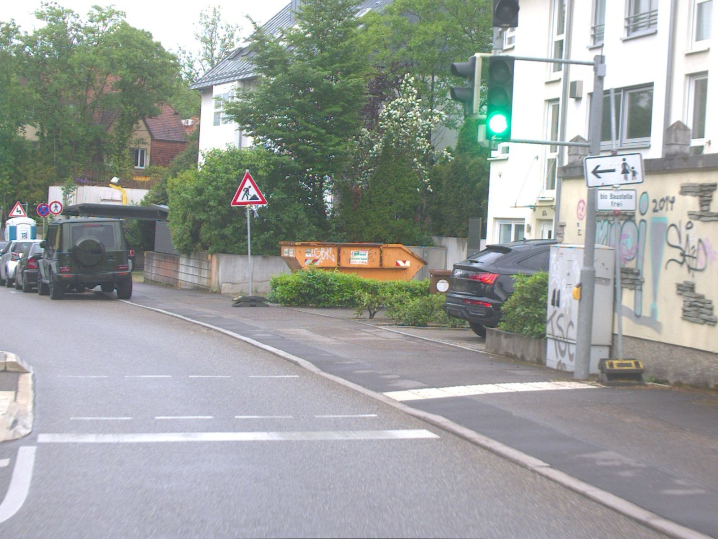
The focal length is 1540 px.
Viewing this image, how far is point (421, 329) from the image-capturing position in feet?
85.8

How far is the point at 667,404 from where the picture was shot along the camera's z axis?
1383cm

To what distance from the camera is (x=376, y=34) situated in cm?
5083

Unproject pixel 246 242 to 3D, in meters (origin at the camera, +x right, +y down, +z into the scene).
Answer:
(-3.04, -0.73, 41.33)

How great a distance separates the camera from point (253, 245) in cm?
4130

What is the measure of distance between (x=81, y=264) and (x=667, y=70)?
14755 millimetres

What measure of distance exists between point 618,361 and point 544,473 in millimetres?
6921

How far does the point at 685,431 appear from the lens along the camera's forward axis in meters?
12.3

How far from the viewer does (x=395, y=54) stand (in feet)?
162

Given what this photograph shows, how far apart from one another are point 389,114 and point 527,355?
32063 mm

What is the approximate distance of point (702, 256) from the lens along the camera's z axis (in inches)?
593

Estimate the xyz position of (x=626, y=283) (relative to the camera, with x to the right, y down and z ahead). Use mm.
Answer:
(2943, 152, 16952)

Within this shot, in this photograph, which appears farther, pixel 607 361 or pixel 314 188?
pixel 314 188

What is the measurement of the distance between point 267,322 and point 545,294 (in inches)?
336

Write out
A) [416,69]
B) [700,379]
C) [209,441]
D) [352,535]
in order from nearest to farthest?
[352,535] < [209,441] < [700,379] < [416,69]

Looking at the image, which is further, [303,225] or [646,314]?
[303,225]

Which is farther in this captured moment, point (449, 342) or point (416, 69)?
point (416, 69)

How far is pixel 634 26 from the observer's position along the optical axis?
3278cm

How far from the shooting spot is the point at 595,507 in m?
9.08

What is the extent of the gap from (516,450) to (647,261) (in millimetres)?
5535

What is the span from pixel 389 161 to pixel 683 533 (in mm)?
36336

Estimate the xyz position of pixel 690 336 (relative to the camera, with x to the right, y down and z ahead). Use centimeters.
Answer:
(329, 66, 1527)

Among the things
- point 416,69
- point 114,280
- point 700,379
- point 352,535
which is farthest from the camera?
point 416,69
